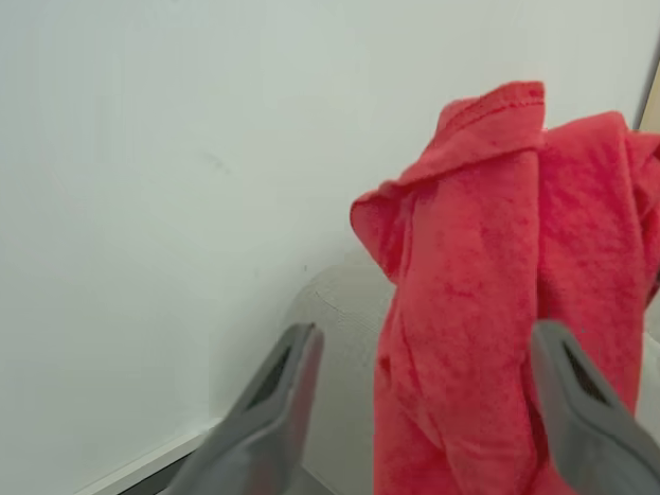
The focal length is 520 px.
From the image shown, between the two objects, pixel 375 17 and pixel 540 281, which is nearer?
pixel 540 281

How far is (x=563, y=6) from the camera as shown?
96.6 centimetres

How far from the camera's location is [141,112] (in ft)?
1.76

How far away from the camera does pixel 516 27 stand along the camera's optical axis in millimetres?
893

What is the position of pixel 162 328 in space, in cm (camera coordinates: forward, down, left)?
(62.6, 9.5, 19.3)

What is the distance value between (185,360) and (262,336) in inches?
4.47

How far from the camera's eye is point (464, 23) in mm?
804

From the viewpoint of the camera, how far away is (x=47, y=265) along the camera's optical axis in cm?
52.0

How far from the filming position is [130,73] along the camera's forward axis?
20.44 inches

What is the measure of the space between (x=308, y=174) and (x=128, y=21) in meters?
0.27

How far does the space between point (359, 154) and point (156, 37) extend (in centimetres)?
31.0

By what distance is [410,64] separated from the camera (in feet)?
2.48

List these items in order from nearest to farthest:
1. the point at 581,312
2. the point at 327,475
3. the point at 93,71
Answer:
the point at 581,312, the point at 93,71, the point at 327,475

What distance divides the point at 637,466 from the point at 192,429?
711 millimetres

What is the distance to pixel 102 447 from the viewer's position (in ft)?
2.03

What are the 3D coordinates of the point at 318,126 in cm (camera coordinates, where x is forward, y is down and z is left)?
(68.6, -15.2, 1.4)

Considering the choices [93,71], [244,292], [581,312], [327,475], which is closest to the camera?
[581,312]

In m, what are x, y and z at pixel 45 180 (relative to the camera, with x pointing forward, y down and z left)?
(0.497, -0.057, 0.249)

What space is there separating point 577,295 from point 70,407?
22.86 inches

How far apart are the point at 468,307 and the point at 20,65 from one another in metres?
0.46

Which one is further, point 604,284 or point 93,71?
point 93,71

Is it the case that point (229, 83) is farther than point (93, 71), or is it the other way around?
point (229, 83)

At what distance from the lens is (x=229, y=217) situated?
63.8 cm
